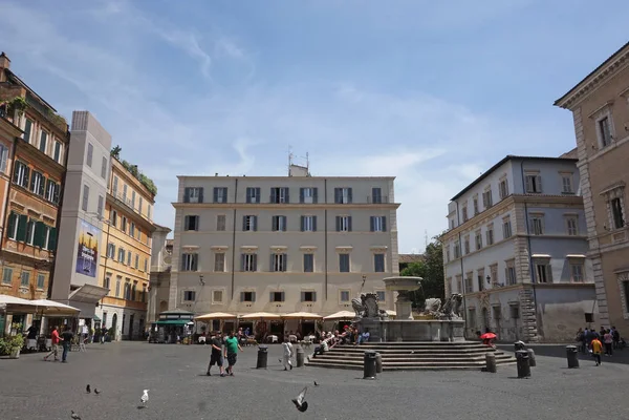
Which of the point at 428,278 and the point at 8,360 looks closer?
the point at 8,360

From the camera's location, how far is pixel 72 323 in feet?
115

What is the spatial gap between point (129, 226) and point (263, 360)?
1189 inches

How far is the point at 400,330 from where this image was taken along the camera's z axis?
21.6 meters

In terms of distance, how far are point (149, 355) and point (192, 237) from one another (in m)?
21.7

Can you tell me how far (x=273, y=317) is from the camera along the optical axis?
4134 centimetres

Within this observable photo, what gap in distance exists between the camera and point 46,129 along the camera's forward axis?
33.2 m

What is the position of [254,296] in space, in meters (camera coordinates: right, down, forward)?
(-5.30, 7.61, 46.09)

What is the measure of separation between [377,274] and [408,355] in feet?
88.7

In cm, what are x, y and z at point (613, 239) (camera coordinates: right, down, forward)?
(1556, 155, 2725)

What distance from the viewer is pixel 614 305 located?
27031 mm

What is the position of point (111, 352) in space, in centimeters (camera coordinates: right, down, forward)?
(-1093, 766, 2825)

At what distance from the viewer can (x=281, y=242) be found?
4756 cm

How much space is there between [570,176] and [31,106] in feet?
126

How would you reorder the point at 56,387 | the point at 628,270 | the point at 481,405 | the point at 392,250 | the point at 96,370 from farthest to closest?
the point at 392,250
the point at 628,270
the point at 96,370
the point at 56,387
the point at 481,405

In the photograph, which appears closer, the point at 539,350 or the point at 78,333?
the point at 539,350

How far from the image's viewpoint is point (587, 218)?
97.4 feet

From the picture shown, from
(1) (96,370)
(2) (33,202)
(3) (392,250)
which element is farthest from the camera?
(3) (392,250)

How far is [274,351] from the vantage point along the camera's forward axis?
104ft

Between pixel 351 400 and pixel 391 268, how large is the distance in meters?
35.6

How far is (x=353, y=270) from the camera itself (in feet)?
153

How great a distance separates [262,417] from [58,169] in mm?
29860
